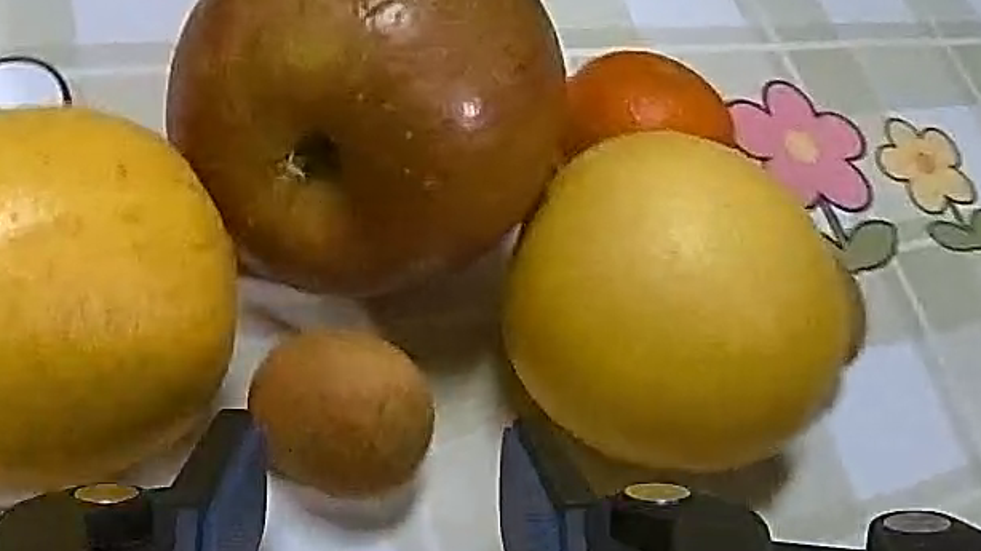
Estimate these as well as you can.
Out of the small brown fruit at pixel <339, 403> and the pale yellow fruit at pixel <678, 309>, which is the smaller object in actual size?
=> The small brown fruit.
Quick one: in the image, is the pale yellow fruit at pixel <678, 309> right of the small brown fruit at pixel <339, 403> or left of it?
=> Right.
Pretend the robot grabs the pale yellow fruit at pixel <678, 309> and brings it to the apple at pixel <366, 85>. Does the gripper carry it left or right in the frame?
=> Left.
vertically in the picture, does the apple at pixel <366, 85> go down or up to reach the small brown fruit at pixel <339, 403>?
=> Down.
